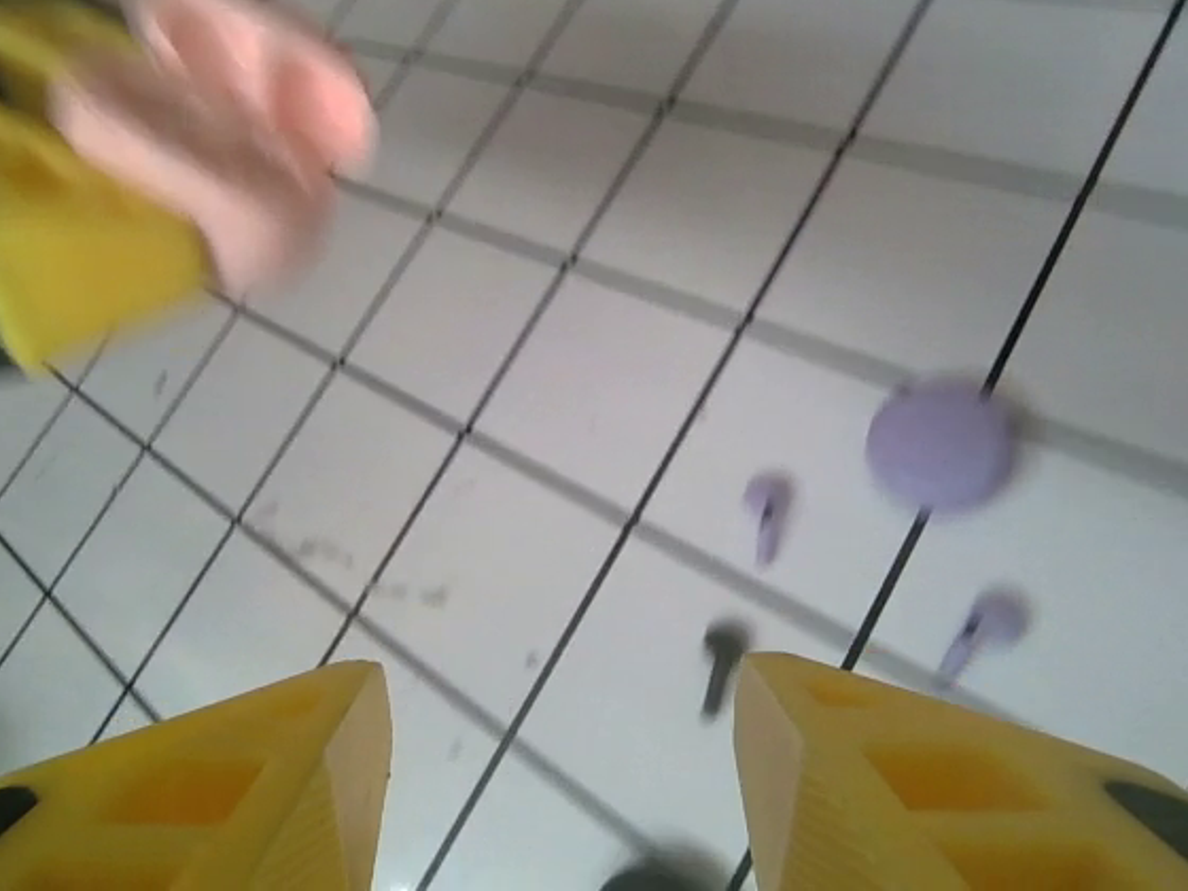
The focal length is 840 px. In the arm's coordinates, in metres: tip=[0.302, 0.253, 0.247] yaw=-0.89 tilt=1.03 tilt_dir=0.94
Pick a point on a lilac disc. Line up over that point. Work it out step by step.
Lilac disc: pixel (940, 446)
Spot straight below the gripper: (839, 803)
Gap right in the image: about 0.057 m
Gap up in the image: about 0.110 m
Image right, in the arm's axes = (cos(yaw), sin(yaw)) = (cos(-0.89), sin(-0.89)) = (0.629, -0.777)
Image up, in the arm's axes = (-sin(yaw), cos(yaw)) = (0.777, 0.629)
Move = gap right * image right + gap up * image up = 0.057 * (0.629, -0.777) + 0.110 * (0.777, 0.629) = (0.121, 0.025) m
Goal = tip + move = (0.302, 0.253) + (0.121, 0.025) = (0.423, 0.278) m
Length of the move = sqrt(0.121^2 + 0.025^2) = 0.124 m
Lined up to begin with (within 0.02 m)? 0.124 >= 0.02, so no
